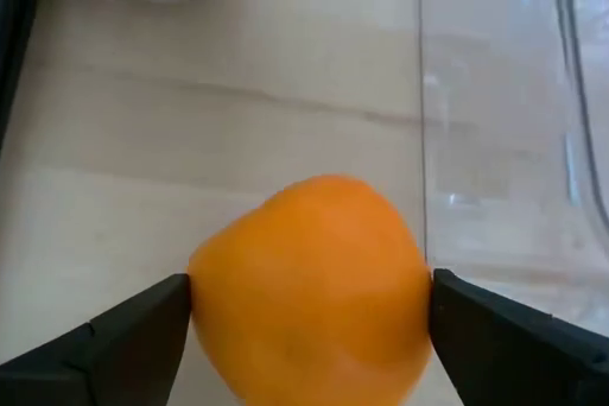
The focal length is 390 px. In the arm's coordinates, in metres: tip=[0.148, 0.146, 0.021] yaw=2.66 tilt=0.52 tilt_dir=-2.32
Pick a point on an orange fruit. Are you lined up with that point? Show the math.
Orange fruit: pixel (313, 296)
Where the gripper would land: (303, 284)
Gap right in the picture ≈ -0.002 m
Gap up in the picture ≈ -0.002 m
Picture right, in the arm's axes = (cos(yaw), sin(yaw)) = (cos(2.66), sin(2.66)) = (-0.886, 0.463)
Picture up, in the arm's axes = (-sin(yaw), cos(yaw)) = (-0.463, -0.886)
Move = gap right * picture right + gap up * picture up = -0.002 * (-0.886, 0.463) + (-0.002) * (-0.463, -0.886) = (0.003, 0.001) m
New position = tip + move = (0.148, 0.146) + (0.003, 0.001) = (0.151, 0.147) m
Distance to move = sqrt(0.003^2 + 0.001^2) = 0.003 m
Lined up (within 0.02 m)? 0.003 < 0.02, so yes
